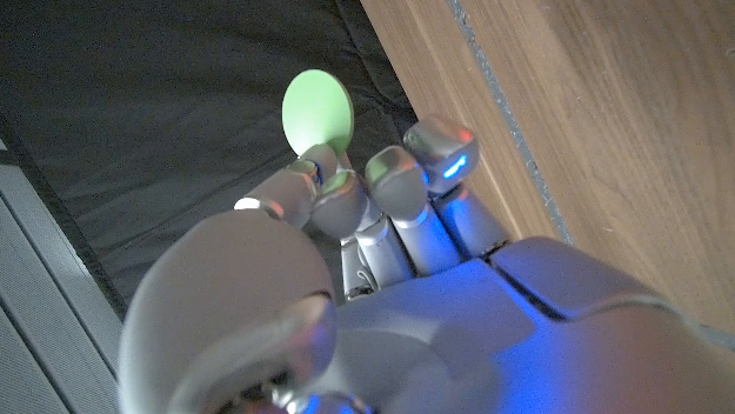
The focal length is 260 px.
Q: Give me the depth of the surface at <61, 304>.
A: roughly 45.4 in
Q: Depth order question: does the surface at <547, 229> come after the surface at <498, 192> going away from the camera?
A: no
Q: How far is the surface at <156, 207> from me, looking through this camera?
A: roughly 24.0 in
